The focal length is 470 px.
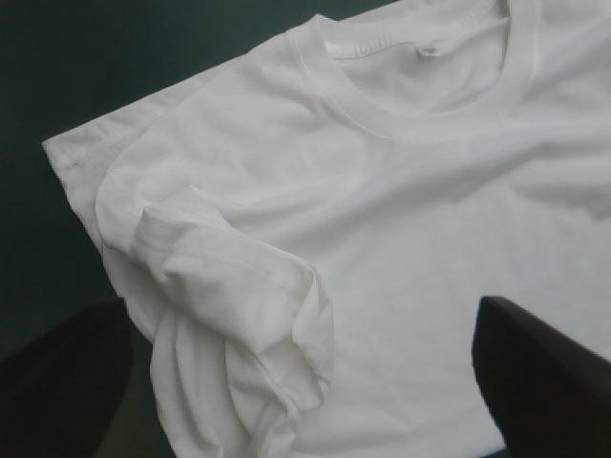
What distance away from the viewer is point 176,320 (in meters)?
0.33

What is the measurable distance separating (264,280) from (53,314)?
144 mm

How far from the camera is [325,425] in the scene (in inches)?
12.75

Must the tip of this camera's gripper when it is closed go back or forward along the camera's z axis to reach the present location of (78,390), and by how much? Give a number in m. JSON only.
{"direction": "back", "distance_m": 0.025}

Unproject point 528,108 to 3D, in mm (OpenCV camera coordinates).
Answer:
(170, -73, 357)

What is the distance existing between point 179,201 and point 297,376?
14.8 centimetres

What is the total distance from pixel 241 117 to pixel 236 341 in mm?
160

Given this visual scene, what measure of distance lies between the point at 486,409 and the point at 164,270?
24.2cm

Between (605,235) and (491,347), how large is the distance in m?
0.30

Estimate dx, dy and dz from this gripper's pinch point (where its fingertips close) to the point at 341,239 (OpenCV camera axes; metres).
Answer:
(0.027, -0.007, 0.220)

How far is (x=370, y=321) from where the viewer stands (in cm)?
33.4

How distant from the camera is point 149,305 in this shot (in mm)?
329

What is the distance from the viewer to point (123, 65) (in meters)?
0.34

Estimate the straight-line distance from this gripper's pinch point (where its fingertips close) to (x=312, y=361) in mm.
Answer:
222

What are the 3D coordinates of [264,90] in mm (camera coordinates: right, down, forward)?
(-27, -86, 350)

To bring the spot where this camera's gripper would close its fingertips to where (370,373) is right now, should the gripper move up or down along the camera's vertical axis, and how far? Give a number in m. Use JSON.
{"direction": "down", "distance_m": 0.085}

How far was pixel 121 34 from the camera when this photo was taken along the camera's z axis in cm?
34.8

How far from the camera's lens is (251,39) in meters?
0.35

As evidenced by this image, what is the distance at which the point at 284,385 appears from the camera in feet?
1.07

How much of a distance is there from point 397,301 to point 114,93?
252mm

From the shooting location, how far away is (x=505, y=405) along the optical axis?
0.345 feet

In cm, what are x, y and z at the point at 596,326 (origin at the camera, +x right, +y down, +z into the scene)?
(21.0, 8.7, 34.0)
